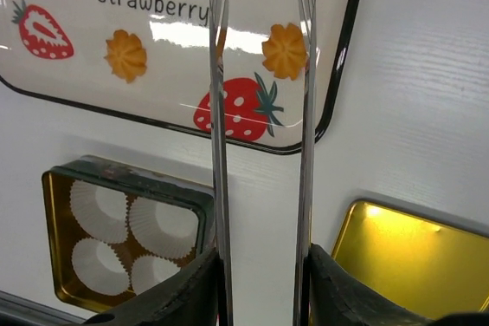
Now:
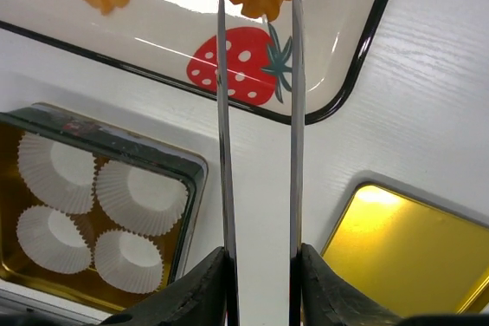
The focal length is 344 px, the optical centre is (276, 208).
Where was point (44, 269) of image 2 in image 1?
[93, 291]
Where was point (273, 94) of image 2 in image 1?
[266, 130]
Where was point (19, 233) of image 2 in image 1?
[74, 262]
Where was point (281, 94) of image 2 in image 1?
[272, 129]
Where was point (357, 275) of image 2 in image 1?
hidden
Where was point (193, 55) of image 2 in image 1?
[198, 106]
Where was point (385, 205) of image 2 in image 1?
[380, 219]
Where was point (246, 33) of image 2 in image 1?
[238, 83]
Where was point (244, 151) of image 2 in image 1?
[248, 180]
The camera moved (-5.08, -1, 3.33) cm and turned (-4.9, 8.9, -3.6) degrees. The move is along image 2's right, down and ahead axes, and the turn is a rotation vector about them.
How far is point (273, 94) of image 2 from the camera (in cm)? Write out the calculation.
Same point in image 1: (266, 130)
Lens distortion: small
Without the rotation = (266, 130) rotated by (4.9, -8.9, 3.6) degrees = (217, 95)
Disparity in x = 217 - 273 = -56 px
Pixels from centre = 217 - 276 = -59 px
Depth = (focal length · move right - pixels from centre · move ahead) / disparity = (344 · (-5.08) - (-59) · 3.33) / (-56) = (-1747.52 - (-196.47)) / (-56) = -1551.05 / (-56) = 27.7 cm
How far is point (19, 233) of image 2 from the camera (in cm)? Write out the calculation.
Same point in image 1: (74, 262)
Lens distortion: small
Without the rotation = (74, 262) rotated by (4.9, -8.9, 3.6) degrees = (-6, 221)
Disparity in x = -6 - 19 = -25 px
Pixels from centre = -6 - 276 = -282 px
Depth = (focal length · move right - pixels from centre · move ahead) / disparity = (344 · (-5.08) - (-282) · 3.33) / (-25) = (-1747.52 - (-939.06)) / (-25) = -808.46 / (-25) = 32.3 cm
